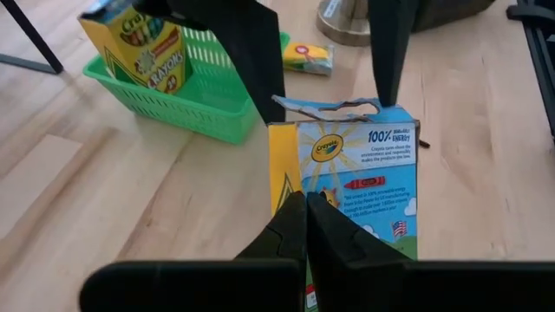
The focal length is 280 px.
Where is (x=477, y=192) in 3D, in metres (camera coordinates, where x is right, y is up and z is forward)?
(0.169, -0.029, 0.238)

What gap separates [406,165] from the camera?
0.133 metres

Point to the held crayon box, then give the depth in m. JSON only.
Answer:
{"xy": [346, 182], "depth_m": 0.118}

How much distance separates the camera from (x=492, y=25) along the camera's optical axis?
0.373m

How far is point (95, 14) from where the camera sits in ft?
0.667

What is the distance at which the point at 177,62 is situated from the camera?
0.283 meters

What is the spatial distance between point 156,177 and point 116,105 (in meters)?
0.107

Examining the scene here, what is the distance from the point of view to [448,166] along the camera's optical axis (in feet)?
0.826

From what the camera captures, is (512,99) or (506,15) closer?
(512,99)

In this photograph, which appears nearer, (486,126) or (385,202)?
(385,202)

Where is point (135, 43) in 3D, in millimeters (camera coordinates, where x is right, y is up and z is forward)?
(-118, 94, 228)

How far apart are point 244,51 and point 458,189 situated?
0.216 metres

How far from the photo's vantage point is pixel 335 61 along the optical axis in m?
0.331

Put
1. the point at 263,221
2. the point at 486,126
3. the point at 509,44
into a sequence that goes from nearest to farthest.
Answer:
the point at 263,221 < the point at 486,126 < the point at 509,44

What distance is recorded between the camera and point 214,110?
0.219 meters

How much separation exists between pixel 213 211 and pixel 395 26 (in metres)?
0.185

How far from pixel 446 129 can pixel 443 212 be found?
92 mm

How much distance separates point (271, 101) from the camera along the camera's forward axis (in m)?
0.134
